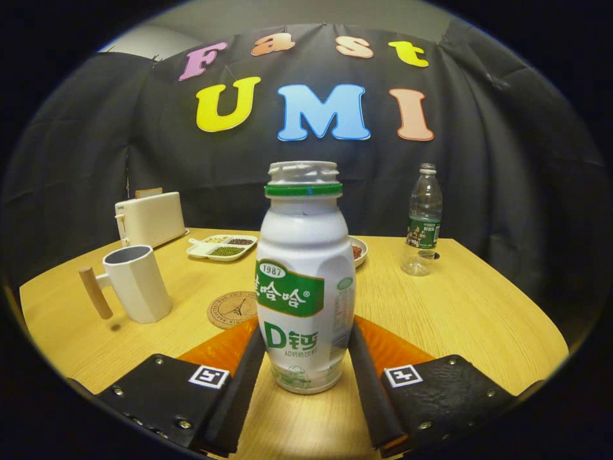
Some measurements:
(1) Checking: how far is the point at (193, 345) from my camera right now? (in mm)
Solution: 190 millimetres
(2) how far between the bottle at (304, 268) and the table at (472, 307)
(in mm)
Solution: 303 millimetres
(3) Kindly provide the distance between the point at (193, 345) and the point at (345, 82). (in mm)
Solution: 1077 millimetres
